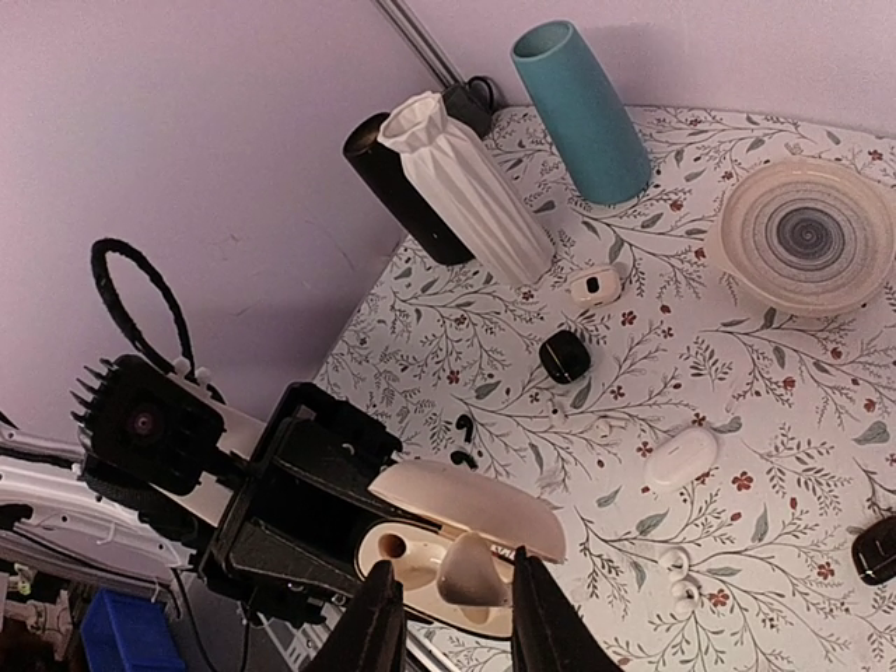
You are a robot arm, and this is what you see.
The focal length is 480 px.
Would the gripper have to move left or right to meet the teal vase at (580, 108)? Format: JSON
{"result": "right"}
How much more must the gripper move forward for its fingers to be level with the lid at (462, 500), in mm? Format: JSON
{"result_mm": 18}
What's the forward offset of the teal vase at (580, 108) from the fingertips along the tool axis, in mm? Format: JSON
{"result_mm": 413}
